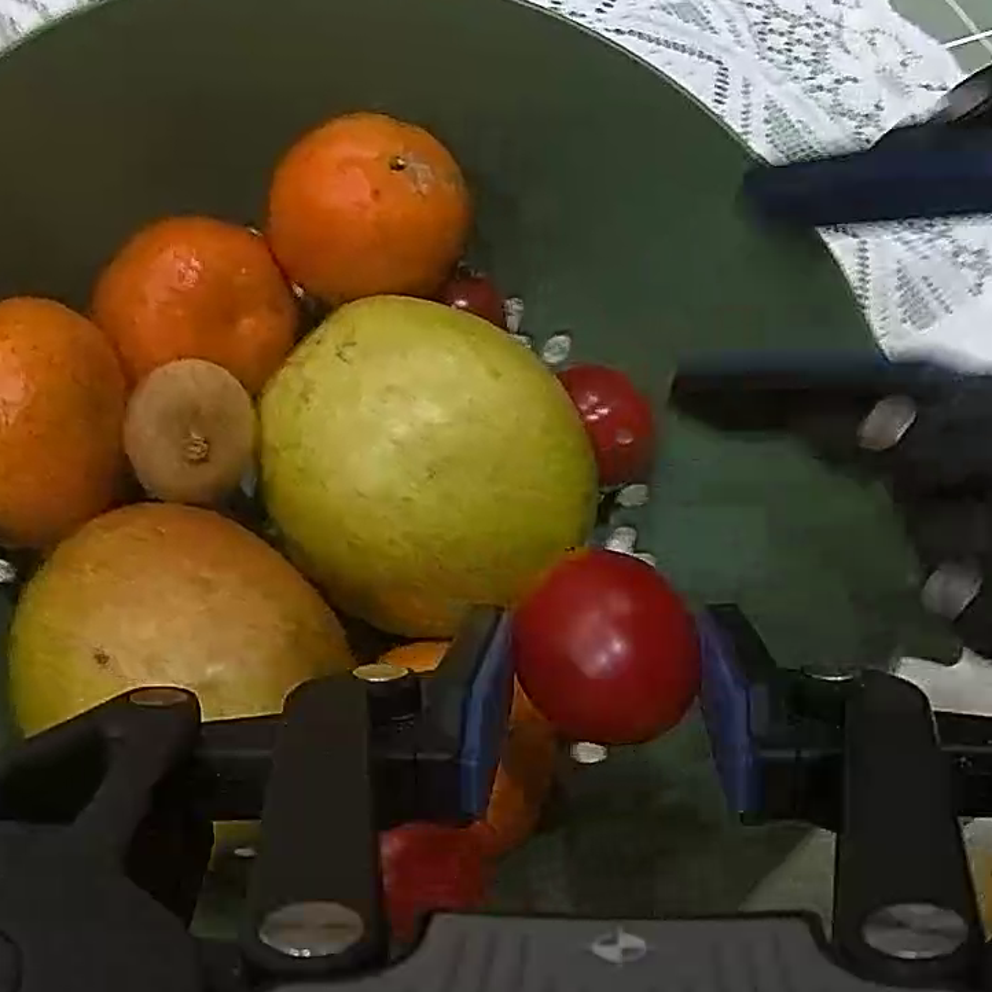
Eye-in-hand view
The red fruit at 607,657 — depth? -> approximately 14.2 centimeters
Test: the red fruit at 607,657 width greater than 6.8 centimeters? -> nope
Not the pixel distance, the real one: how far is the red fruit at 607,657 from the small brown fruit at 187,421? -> approximately 9.2 centimeters
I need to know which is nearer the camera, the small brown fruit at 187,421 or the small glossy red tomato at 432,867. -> the small glossy red tomato
